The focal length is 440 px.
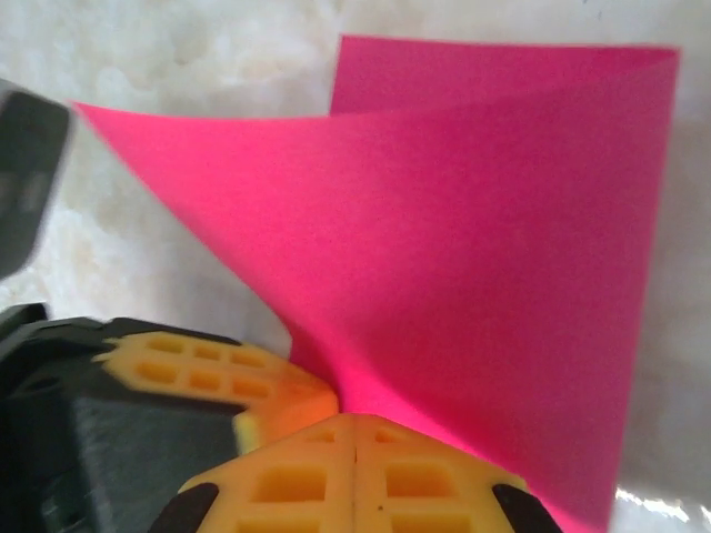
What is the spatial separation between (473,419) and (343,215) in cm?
6.1

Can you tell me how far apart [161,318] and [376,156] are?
12.9 centimetres

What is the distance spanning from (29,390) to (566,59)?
0.414ft

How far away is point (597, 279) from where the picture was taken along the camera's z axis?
0.085 meters

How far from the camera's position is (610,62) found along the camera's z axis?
3.06 inches

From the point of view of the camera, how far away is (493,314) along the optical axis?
0.099 metres

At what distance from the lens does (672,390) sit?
0.263 feet

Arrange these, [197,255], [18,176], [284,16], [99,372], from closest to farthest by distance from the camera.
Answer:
[18,176], [99,372], [284,16], [197,255]

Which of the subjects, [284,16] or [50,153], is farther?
[284,16]

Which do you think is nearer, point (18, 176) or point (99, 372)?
point (18, 176)

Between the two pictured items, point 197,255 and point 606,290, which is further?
point 197,255

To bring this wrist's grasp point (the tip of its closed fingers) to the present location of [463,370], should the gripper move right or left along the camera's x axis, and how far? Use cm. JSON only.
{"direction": "right", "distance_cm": 2.5}

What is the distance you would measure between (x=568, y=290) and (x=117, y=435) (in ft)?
0.316

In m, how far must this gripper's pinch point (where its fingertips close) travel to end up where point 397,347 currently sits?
0.028

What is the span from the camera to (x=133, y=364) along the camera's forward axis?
0.347 feet

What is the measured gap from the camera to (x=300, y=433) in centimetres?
8.1

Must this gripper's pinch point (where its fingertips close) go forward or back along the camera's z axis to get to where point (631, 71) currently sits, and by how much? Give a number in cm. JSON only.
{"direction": "back", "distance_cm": 1.9}

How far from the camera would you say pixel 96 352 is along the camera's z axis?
108 millimetres

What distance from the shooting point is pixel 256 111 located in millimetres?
135

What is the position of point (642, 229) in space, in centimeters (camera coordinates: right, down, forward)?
(5.3, -0.8, 8.0)

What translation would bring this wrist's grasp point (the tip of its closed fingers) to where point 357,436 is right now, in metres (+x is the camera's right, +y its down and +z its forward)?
(0.000, -0.005, -0.015)

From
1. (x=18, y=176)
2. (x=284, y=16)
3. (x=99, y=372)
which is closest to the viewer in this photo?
(x=18, y=176)

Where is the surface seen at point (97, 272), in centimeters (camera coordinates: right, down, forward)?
(-13.2, 0.1, 22.1)

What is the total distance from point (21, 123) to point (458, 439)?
0.110 meters

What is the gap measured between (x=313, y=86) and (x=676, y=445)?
0.383ft

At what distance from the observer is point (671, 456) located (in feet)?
0.268

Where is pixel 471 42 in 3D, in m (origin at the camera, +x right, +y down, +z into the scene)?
(0.025, -0.049, 0.093)
